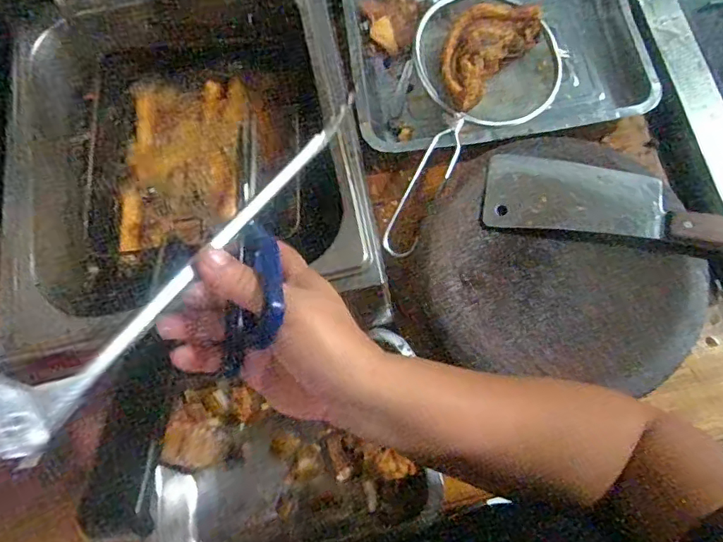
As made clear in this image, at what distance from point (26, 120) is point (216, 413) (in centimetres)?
31.7

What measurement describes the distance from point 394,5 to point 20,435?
2.019ft

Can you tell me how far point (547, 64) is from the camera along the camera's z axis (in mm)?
616

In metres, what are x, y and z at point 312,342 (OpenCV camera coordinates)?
(-0.024, 0.037, 0.280)

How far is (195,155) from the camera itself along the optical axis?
1.779ft

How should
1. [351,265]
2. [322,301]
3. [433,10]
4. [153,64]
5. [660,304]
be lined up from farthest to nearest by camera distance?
1. [433,10]
2. [153,64]
3. [660,304]
4. [351,265]
5. [322,301]

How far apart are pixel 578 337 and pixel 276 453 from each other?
1.026 feet

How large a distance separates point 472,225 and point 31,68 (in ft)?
1.384

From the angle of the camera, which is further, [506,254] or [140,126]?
[140,126]

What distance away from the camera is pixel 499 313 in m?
0.495

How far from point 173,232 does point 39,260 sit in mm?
103

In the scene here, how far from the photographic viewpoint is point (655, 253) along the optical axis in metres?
0.489

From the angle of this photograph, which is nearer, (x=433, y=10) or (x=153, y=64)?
(x=153, y=64)

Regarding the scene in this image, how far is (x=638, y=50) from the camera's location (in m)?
0.597

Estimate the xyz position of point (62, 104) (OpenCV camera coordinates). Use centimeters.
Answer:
(-27.2, -15.4, 53.7)

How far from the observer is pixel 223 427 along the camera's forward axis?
1.743 feet

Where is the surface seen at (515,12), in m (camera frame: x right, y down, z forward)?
(0.179, -0.299, 0.596)

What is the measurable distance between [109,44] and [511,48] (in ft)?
1.382

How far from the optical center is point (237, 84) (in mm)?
561

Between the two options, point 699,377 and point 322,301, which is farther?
point 699,377

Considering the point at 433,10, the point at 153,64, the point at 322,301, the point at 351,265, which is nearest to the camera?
the point at 322,301

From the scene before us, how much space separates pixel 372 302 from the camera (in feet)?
1.716

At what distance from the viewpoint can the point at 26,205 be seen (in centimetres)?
47.8
